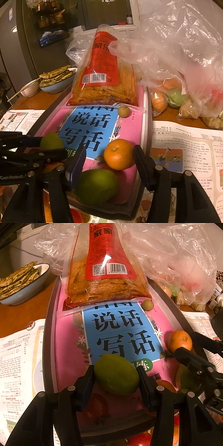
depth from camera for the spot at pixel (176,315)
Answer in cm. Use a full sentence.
From the lens, the spot at pixel (176,315) is about 18.0 centimeters away.
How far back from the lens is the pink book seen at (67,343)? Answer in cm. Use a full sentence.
The image puts the pink book seen at (67,343) at a depth of 14.2 centimeters.
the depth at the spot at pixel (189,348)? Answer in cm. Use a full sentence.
From the look of it, the spot at pixel (189,348) is 12.5 centimeters from the camera.
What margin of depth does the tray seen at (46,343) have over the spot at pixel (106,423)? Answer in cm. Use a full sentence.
Seen from the camera, the tray seen at (46,343) lies further off than the spot at pixel (106,423) by about 2.4 centimeters.
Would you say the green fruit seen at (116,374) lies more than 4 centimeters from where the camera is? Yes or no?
yes
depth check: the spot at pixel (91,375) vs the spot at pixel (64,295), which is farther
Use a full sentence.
As for the spot at pixel (91,375) and the spot at pixel (64,295), the farther away is the spot at pixel (64,295).
